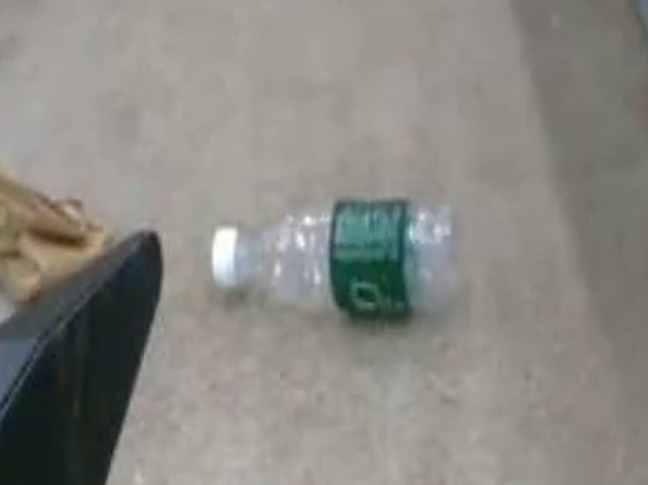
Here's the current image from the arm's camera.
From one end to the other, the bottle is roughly 0.176 m.
